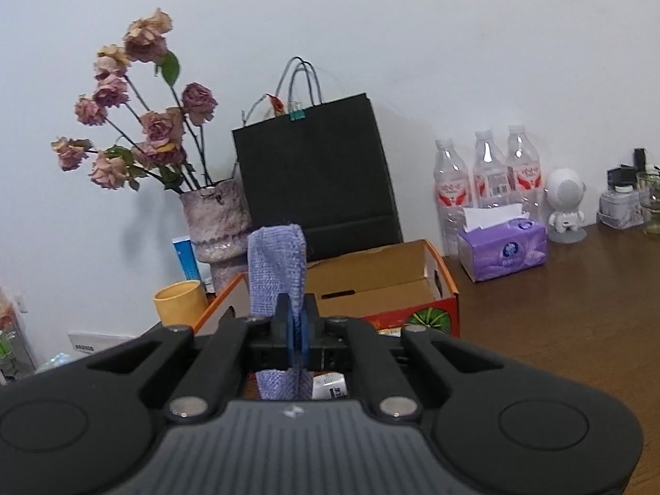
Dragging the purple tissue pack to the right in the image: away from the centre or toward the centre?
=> Away from the centre.
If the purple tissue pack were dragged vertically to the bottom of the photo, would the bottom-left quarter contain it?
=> No.
